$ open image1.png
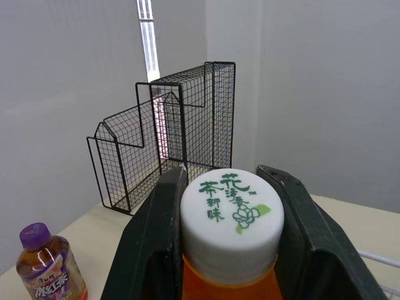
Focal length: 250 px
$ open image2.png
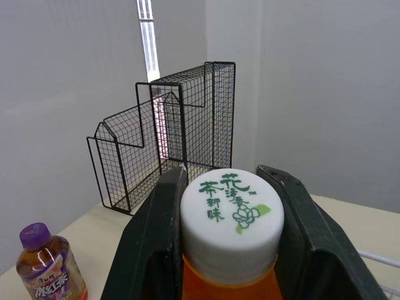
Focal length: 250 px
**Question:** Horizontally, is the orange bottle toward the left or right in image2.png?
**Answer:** Left.

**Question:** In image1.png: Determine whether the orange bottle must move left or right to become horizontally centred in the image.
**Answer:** Right.

